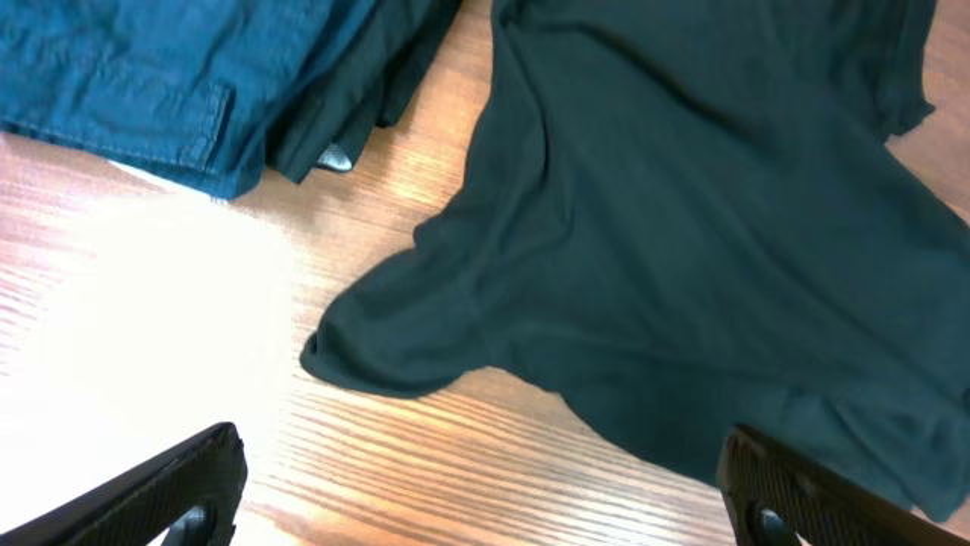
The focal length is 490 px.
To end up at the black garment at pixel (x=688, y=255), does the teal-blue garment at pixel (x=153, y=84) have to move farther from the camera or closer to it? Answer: farther
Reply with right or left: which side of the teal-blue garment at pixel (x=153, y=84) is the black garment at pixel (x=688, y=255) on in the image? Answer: right
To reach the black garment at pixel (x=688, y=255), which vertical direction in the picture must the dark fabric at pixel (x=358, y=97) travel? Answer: down
